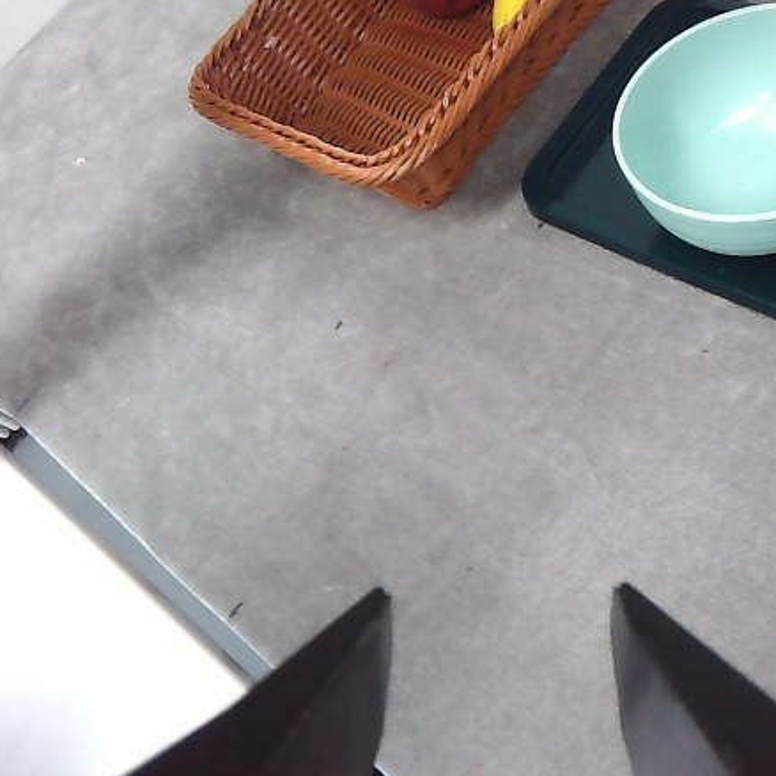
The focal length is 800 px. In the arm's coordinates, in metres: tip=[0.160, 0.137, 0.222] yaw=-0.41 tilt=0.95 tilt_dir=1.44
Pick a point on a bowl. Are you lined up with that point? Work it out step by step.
Bowl: pixel (760, 123)
Where the gripper would land if lowered straight down: (696, 773)
Gap right in the image: about 0.066 m
Gap up in the image: about 0.285 m
Image right, in the arm's axes = (cos(yaw), sin(yaw)) = (cos(-0.41), sin(-0.41)) = (0.917, -0.399)
Image up, in the arm's axes = (-sin(yaw), cos(yaw)) = (0.399, 0.917)
Move = gap right * image right + gap up * image up = 0.066 * (0.917, -0.399) + 0.285 * (0.399, 0.917) = (0.174, 0.235) m
New position = tip + move = (0.160, 0.137) + (0.174, 0.235) = (0.334, 0.372) m
Distance to move = sqrt(0.174^2 + 0.235^2) = 0.292 m
Lined up (within 0.02 m)? 0.292 >= 0.02, so no
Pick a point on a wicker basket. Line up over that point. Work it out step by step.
Wicker basket: pixel (383, 94)
Where the gripper would land if lowered straight down: (696, 773)
Gap right in the image: about -0.144 m
Gap up in the image: about 0.389 m
Image right, in the arm's axes = (cos(yaw), sin(yaw)) = (cos(-0.41), sin(-0.41)) = (0.917, -0.399)
Image up, in the arm's axes = (-sin(yaw), cos(yaw)) = (0.399, 0.917)
Move = gap right * image right + gap up * image up = -0.144 * (0.917, -0.399) + 0.389 * (0.399, 0.917) = (0.023, 0.414) m
New position = tip + move = (0.160, 0.137) + (0.023, 0.414) = (0.183, 0.551) m
Distance to move = sqrt(0.023^2 + 0.414^2) = 0.415 m
Already lined up (within 0.02 m)? 0.415 >= 0.02, so no
